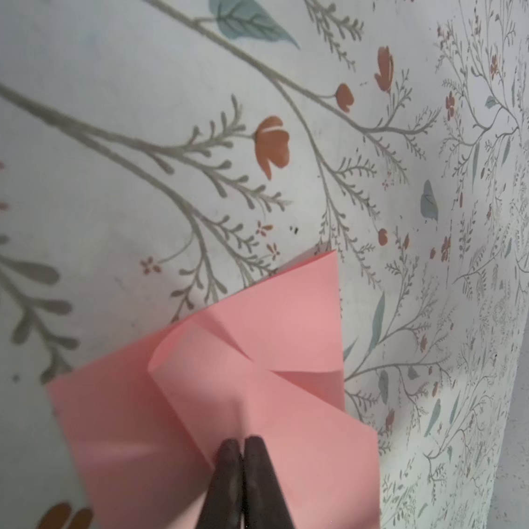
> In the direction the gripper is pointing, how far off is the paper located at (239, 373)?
around 0.01 metres
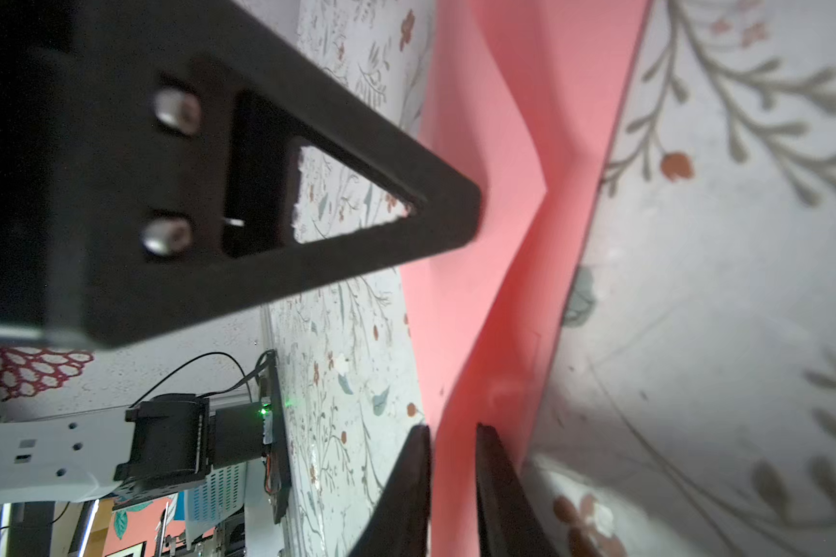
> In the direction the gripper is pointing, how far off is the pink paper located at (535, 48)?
around 0.04 metres
